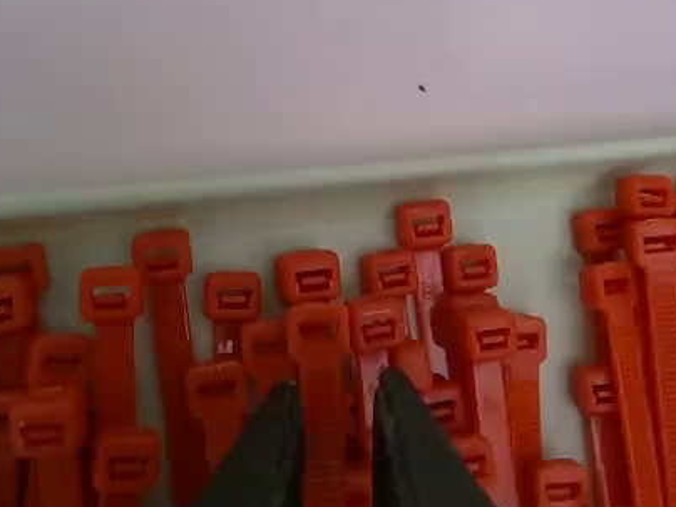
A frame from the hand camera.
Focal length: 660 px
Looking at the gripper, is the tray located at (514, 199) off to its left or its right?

Right

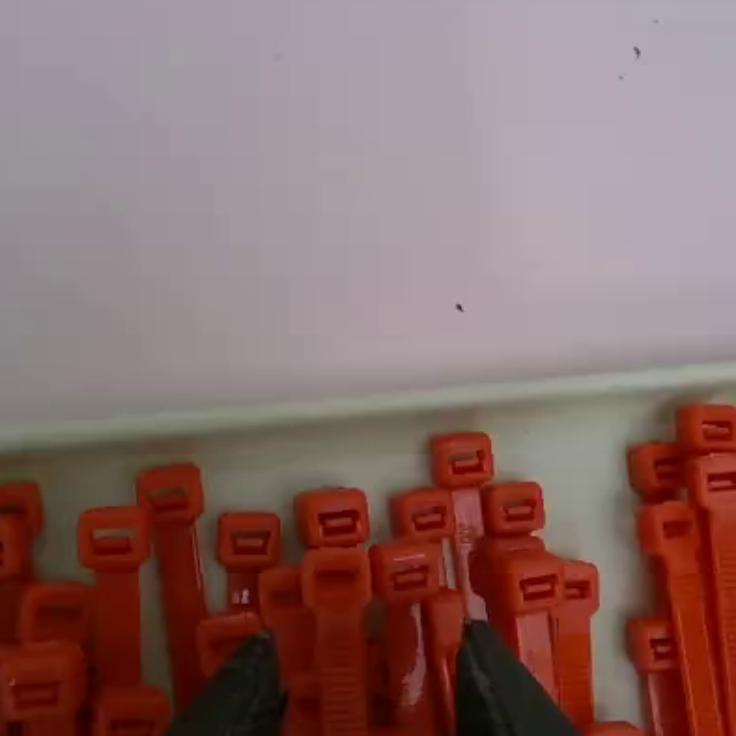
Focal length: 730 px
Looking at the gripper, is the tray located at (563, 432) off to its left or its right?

Right

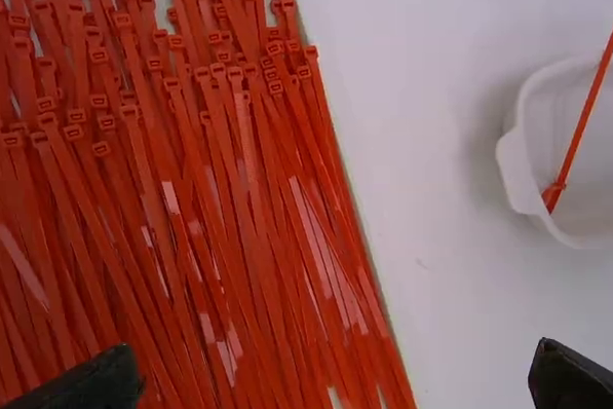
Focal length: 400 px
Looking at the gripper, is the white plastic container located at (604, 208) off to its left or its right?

Right

